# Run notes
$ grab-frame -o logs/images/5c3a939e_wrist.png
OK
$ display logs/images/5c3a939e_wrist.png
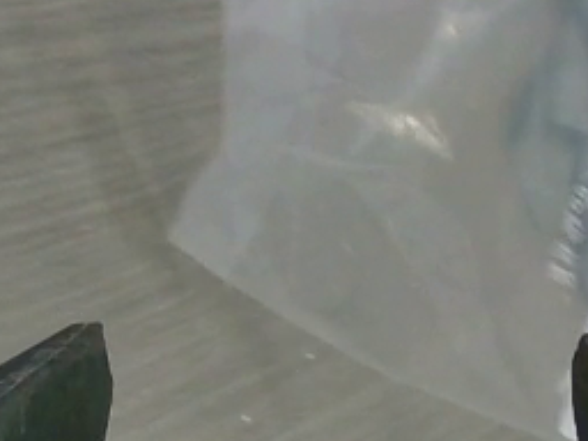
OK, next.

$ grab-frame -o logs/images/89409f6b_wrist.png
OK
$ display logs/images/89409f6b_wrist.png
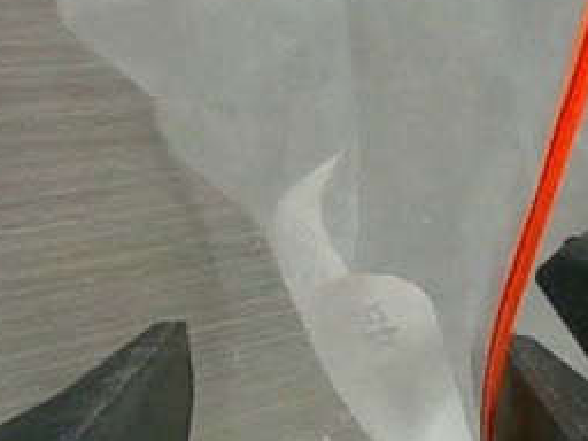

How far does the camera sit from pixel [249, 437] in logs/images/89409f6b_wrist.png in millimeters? ~358 millimetres
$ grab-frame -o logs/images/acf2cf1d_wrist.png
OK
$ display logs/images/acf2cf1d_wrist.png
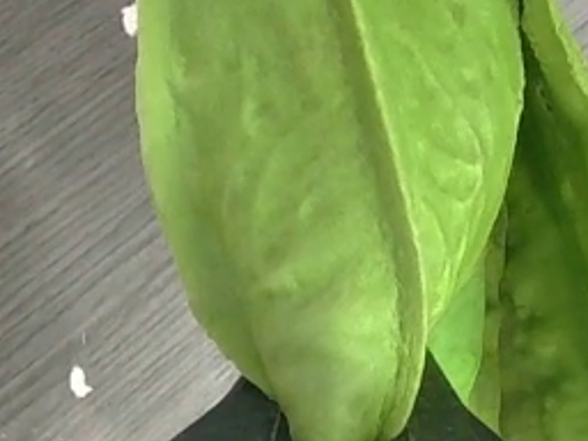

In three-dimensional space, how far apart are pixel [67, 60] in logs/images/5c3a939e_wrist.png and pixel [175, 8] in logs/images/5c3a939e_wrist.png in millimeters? ~63 millimetres
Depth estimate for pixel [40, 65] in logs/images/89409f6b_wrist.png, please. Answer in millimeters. ~373 millimetres
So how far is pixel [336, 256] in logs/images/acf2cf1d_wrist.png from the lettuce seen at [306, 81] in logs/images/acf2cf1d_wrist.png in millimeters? ~21 millimetres
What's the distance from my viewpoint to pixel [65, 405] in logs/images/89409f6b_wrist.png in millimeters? ~108 millimetres
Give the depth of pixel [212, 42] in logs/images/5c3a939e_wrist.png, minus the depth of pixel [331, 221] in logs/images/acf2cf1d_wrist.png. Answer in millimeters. 315 millimetres
